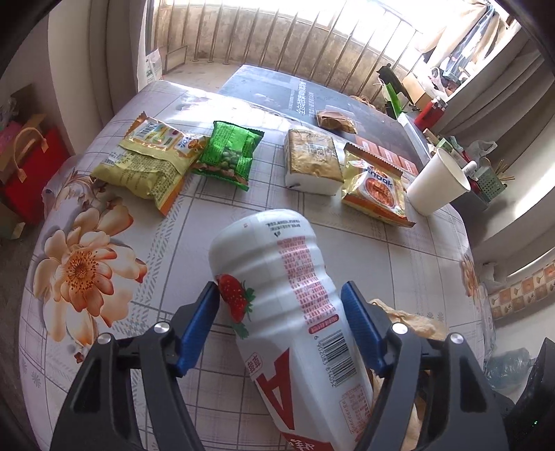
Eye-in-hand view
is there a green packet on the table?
yes, there's a small green packet toward the back of the table.

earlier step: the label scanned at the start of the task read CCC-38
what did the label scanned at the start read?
CCC-38

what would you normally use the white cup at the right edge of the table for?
it's normally used for holding drinks.

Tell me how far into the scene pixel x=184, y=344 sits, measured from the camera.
6.8 cm

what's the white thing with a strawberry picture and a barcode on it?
it's a white printed package, held between the gripper's jaws.

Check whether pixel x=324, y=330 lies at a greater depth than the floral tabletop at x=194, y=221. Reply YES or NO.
NO

